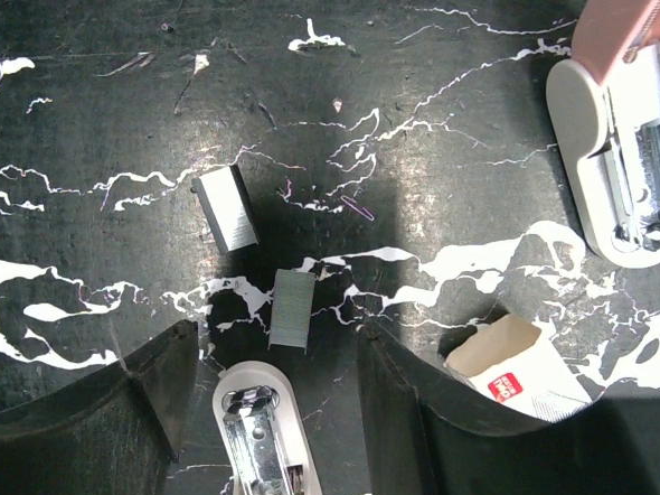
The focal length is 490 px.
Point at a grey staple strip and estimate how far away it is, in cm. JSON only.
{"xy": [293, 282], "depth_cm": 16.1}
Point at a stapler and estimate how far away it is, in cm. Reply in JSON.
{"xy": [629, 84], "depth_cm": 12.1}
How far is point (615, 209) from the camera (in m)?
0.140
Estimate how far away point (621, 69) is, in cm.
11.9
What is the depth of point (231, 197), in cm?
15.5
